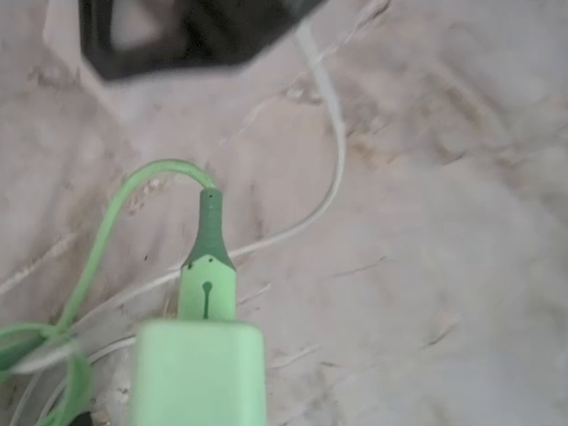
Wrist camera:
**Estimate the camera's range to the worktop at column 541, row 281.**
about 238 mm

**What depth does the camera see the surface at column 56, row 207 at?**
about 219 mm

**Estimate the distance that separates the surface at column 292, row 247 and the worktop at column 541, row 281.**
about 116 mm

